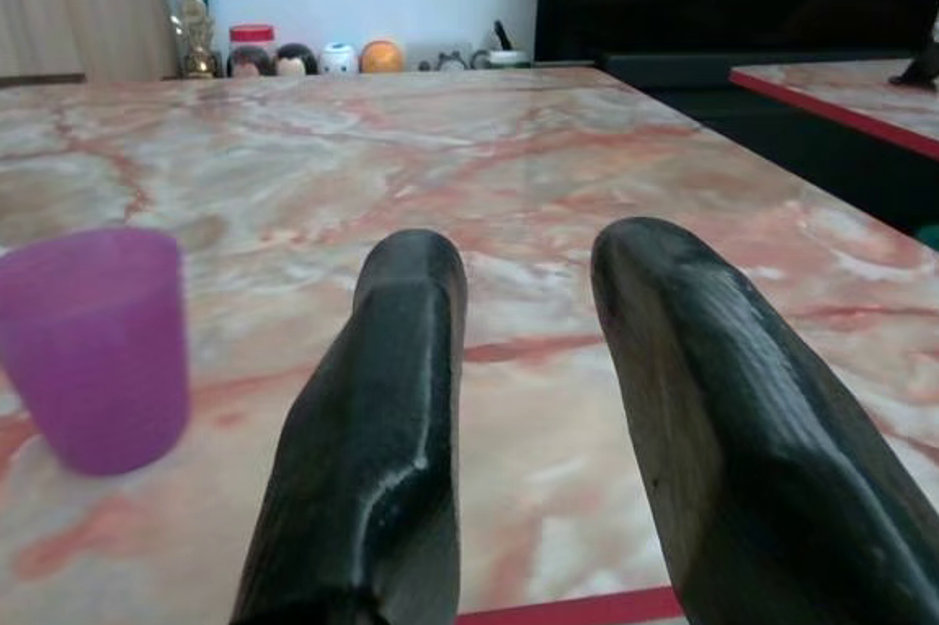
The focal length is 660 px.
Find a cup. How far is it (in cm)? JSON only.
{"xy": [66, 341], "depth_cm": 22.7}
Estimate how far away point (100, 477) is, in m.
0.267
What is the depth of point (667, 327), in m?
0.073
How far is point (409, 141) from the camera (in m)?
0.682
